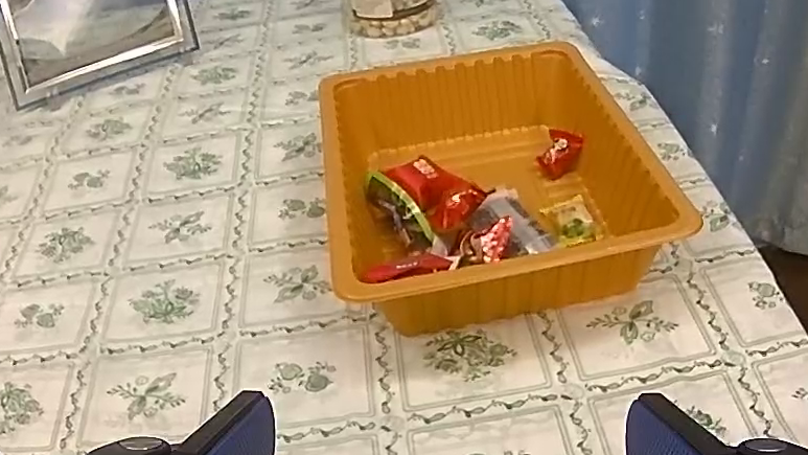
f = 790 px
What displacement of the small red candy near (559, 159), in camera-frame left/right, up/down and forward/back, would make it coincide with the orange tray near (472, 112)? Answer: 6.5 cm to the left, 4.4 cm up, 5.6 cm forward
Assess: is the orange tray near (472, 112) too wide for a finger spread of 49 cm? Reply YES or NO. Answer: NO
